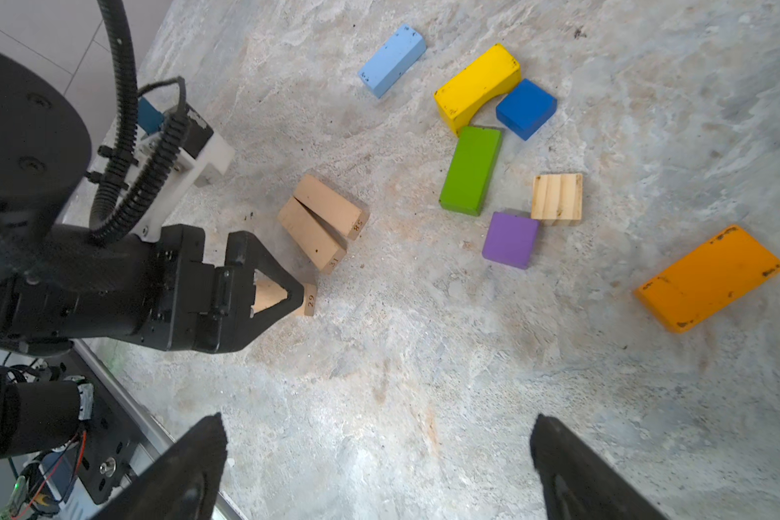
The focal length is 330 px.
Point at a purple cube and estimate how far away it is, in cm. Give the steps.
Pixel: (510, 238)
Edges: (504, 264), (516, 216)
Size in the image = √((516 - 504)² + (264 - 216)²) = 49 px
True size ≈ 3.2 cm
Distance = focal length · true size / size in the image = 330 · 3.2 / 49 = 21.6 cm
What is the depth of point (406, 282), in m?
0.263
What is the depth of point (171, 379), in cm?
33.8
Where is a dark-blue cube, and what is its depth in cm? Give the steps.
Pixel: (527, 107)
Edges: (510, 93), (542, 124)
Size in the image = √((542 - 510)² + (124 - 93)²) = 45 px
True size ≈ 3.2 cm
Distance = focal length · true size / size in the image = 330 · 3.2 / 45 = 23.5 cm
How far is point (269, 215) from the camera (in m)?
0.338
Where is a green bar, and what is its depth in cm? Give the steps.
Pixel: (477, 149)
Edges: (457, 211), (483, 127)
Size in the image = √((483 - 457)² + (211 - 127)²) = 88 px
True size ≈ 6.3 cm
Distance = focal length · true size / size in the image = 330 · 6.3 / 88 = 23.6 cm
